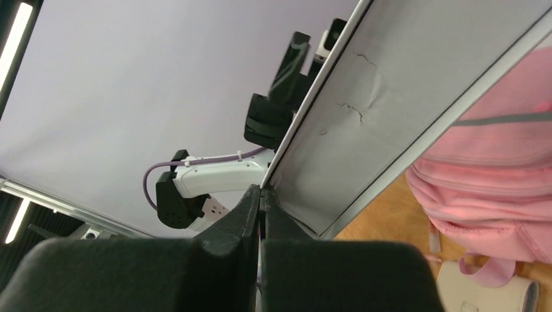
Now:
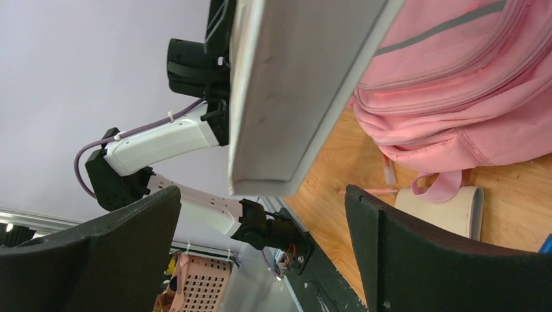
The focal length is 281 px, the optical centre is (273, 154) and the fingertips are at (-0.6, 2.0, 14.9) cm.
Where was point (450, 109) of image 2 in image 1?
[510, 199]
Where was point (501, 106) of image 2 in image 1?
out of view
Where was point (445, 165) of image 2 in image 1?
[498, 252]
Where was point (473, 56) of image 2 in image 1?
[542, 156]
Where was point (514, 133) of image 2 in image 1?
out of view
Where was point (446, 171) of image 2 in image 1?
[498, 257]
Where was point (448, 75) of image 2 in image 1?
[512, 167]
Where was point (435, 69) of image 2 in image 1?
[498, 159]
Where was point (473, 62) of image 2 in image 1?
[540, 161]
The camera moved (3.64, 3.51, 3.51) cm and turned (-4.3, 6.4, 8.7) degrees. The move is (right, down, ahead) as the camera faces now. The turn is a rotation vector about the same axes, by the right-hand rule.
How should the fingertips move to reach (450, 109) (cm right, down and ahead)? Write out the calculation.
Match in image 1: (510, 199)
Lens distortion: small
Corrected for the turn = (510, 199) rotated by (4.3, -6.4, -8.7) degrees = (462, 144)
Disparity in y = 144 − 109 = 35 px
Pixels from centre = 144 − 154 = -10 px
Depth = (focal length × move down − pixels from centre × move ahead) ÷ disparity = (281 × 3.51 − (-10) × 3.51) ÷ 35 = (986.31 − (-35.1)) ÷ 35 = 1021.41 ÷ 35 = 29.2 cm
Right of the camera ≈ 18.7 cm
Down from the camera ≈ -4.7 cm
Offset = (right, down, depth) − fingertips = (18.7, -4.7, 29.2) − (-0.6, 2.0, 14.9) = (19.3, -6.7, 14.3) cm
Between the fingers? no
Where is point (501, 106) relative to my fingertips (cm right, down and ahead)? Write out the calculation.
Match in image 1: out of view, so can't triangulate
Estimated depth ≈ 24.3 cm
Right of the camera ≈ 20.0 cm
Down from the camera ≈ -4.2 cm
Offset = (right, down, depth) − fingertips = (20.0, -4.2, 24.3) − (-0.6, 2.0, 14.9) = (20.6, -6.2, 9.4) cm
Between the fingers? no
